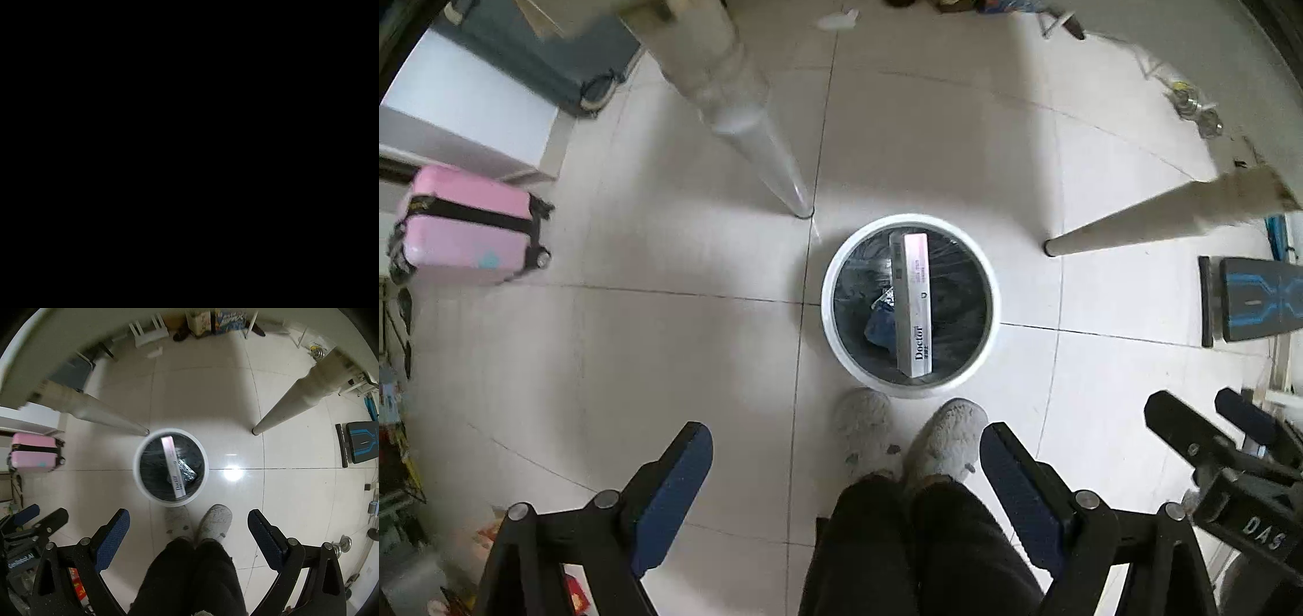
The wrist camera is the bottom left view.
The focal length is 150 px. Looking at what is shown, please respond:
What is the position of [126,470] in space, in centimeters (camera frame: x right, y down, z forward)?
(-32.4, 0.8, 72.9)

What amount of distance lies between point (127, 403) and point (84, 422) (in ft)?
1.181

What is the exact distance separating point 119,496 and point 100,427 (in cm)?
43.4

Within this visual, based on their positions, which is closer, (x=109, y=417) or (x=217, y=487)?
(x=109, y=417)

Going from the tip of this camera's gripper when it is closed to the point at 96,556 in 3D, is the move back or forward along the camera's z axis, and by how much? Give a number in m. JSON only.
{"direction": "back", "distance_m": 0.075}

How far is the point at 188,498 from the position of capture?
17.31 inches

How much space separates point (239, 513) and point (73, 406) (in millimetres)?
757

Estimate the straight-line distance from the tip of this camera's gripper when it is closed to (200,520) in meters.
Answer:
0.593

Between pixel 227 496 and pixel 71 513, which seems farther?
pixel 71 513

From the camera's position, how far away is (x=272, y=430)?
2.054ft

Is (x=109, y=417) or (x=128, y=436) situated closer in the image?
(x=109, y=417)

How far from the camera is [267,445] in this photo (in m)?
0.632

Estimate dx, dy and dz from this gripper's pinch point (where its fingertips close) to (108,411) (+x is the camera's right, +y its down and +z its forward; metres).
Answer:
(-0.254, -0.221, 0.264)

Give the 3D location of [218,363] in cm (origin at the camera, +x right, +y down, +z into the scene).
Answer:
(17.0, -59.3, 65.5)

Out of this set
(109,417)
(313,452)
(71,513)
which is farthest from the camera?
(71,513)

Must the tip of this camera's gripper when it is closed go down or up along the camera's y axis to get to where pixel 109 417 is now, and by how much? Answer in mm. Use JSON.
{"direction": "up", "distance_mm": 205}

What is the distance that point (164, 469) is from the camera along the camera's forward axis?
60.6cm

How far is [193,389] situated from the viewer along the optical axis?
67.7 cm

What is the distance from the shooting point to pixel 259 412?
0.633 metres

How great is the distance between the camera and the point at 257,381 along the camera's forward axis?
62.8 centimetres

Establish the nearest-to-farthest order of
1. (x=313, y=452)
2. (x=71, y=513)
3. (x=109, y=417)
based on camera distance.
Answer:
(x=109, y=417) → (x=313, y=452) → (x=71, y=513)

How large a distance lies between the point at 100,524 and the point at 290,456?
3.822ft

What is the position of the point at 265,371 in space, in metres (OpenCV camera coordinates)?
(0.447, -0.566, 0.618)

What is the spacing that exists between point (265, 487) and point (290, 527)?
298 millimetres

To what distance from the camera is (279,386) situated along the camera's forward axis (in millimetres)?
610

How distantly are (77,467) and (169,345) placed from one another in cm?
101.2

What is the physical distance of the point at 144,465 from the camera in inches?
20.26
